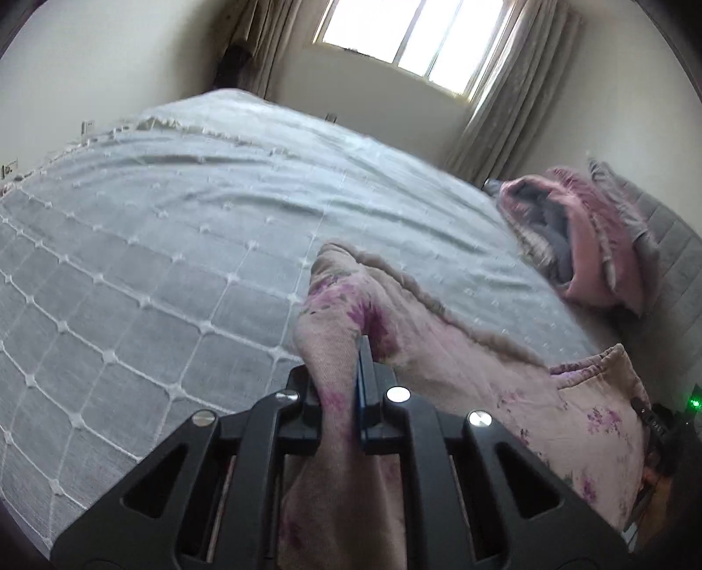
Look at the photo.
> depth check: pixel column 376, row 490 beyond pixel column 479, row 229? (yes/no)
No.
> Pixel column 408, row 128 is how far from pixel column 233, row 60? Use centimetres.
140.9cm.
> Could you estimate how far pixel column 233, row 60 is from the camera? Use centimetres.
128.5cm.
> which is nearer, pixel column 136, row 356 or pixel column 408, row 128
Pixel column 136, row 356.
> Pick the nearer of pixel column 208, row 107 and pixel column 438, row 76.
Pixel column 208, row 107.
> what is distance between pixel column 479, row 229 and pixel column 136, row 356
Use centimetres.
81.7cm.
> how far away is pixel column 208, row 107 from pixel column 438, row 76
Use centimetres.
191.4cm.
